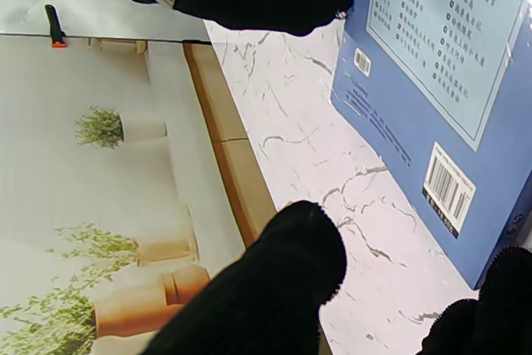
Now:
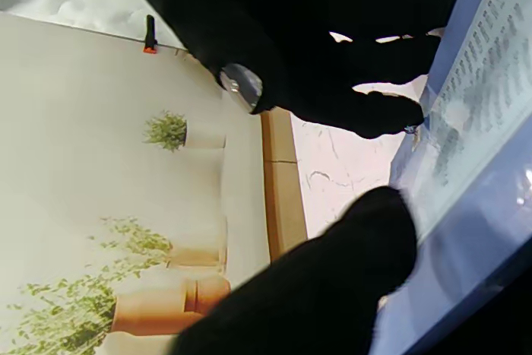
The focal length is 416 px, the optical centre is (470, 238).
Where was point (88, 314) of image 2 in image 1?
[69, 325]
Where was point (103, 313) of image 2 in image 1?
[84, 321]
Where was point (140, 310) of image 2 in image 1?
[122, 312]
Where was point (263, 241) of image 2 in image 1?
[231, 225]
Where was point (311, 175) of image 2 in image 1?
[265, 143]
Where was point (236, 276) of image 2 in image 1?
[211, 263]
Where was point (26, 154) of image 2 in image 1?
out of view
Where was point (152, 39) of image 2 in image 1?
[58, 32]
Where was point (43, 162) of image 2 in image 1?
out of view
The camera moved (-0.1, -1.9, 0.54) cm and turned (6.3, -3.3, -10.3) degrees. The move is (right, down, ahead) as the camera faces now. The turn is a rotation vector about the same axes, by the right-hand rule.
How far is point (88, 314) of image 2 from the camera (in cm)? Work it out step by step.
In image 1: (69, 325)
Lens distortion: too large to triangulate
Depth by eye ≈ 51.1 cm
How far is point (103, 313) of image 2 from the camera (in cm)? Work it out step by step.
In image 1: (84, 321)
Lens distortion: too large to triangulate
Depth by eye ≈ 51.9 cm
